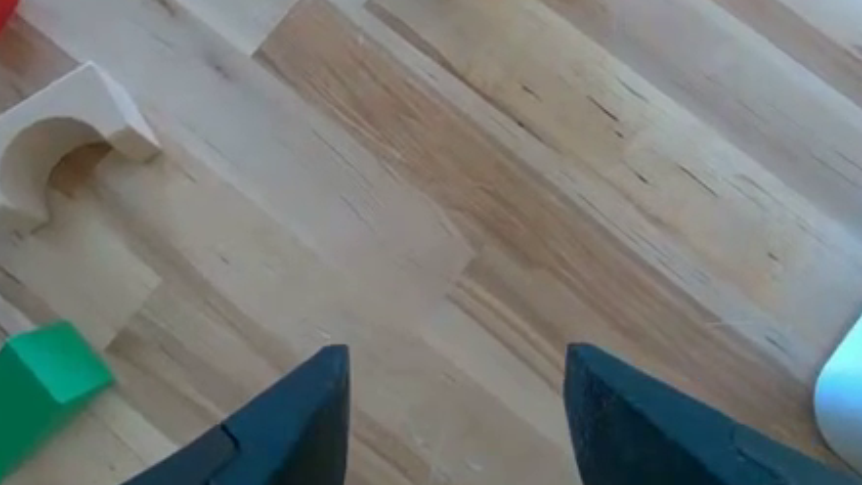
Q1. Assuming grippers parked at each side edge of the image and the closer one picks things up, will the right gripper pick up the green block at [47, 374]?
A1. No.

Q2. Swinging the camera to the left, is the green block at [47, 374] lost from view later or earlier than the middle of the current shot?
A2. Later.

